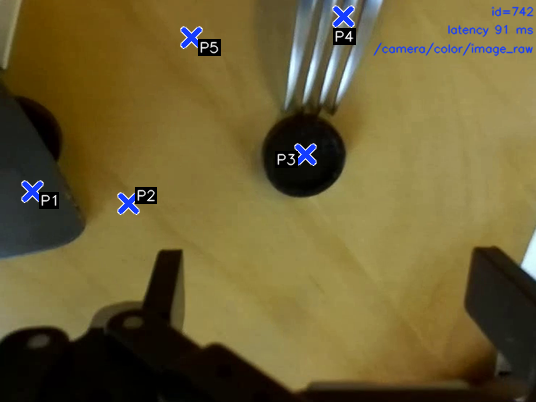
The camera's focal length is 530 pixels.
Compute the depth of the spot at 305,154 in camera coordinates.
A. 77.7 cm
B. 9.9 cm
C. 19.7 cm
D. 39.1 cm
C.
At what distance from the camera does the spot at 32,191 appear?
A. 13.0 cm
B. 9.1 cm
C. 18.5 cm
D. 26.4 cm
C.
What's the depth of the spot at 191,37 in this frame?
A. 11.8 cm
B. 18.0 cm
B.
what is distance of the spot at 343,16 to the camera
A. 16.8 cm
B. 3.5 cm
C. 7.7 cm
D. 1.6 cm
A.
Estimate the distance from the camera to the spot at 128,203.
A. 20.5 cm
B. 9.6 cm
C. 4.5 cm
A.
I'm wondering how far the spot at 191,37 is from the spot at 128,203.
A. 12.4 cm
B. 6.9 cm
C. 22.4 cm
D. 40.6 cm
B.
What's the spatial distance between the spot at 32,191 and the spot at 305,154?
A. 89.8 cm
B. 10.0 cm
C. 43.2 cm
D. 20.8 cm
B.
